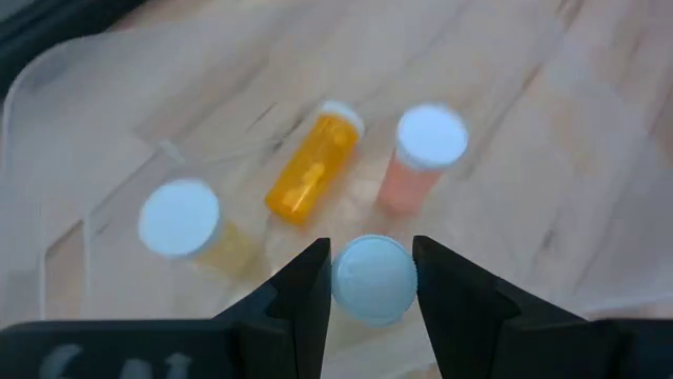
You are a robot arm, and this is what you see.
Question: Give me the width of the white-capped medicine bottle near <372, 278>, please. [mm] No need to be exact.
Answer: I'd say 26 millimetres.

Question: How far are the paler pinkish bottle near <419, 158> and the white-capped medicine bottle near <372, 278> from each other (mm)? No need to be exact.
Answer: 49 millimetres

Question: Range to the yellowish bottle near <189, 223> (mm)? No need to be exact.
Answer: It's 111 millimetres away.

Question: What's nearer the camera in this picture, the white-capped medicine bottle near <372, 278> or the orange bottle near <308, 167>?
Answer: The nearer one is the white-capped medicine bottle.

